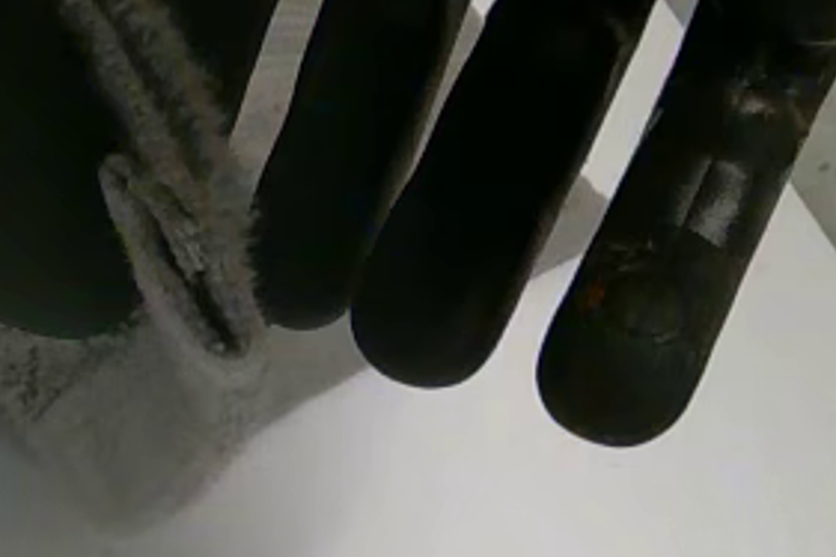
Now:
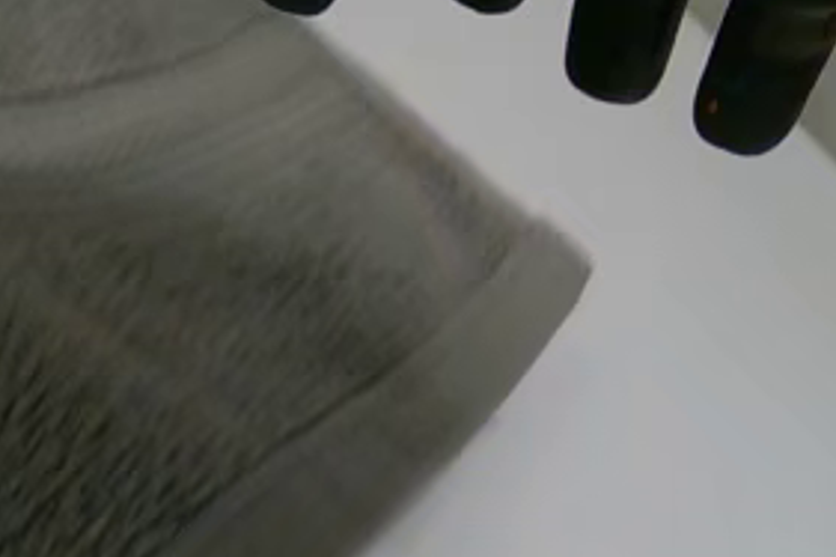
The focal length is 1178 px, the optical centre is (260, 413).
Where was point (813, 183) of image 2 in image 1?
[830, 301]
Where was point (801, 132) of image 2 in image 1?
[829, 248]
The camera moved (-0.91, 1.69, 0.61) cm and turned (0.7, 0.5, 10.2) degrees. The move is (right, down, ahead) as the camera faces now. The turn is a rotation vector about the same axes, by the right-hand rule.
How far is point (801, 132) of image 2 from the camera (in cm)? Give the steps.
In image 1: (829, 248)
Lens distortion: small
Corrected for the turn = (829, 248) rotated by (-0.7, -0.5, -10.2) degrees = (779, 167)
Shift in y = 167 - 132 = 35 px
Pixels from centre = 167 - 413 = -246 px
Depth = (focal length * move down - pixels from centre * move ahead) / shift = (1178 * 1.69 - (-246) * 0.61) / 35 = (1990.82 - (-150.06)) / 35 = 2140.88 / 35 = 61.2 cm
